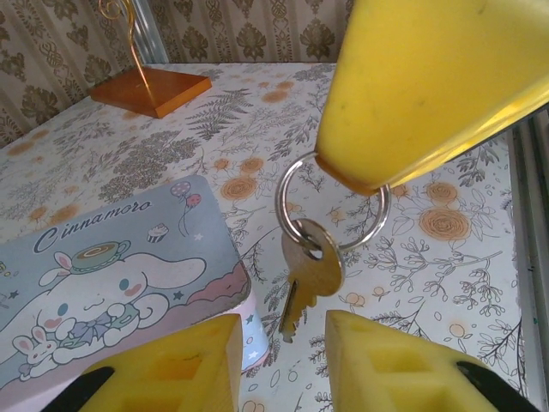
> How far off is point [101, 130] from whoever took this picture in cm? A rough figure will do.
53 cm
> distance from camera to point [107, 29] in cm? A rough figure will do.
69 cm
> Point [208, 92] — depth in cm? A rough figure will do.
57 cm
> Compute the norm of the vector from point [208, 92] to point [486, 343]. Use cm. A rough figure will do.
52 cm
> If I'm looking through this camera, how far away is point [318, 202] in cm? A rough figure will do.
33 cm
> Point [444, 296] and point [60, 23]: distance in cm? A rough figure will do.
74 cm
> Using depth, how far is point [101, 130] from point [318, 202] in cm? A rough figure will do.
39 cm
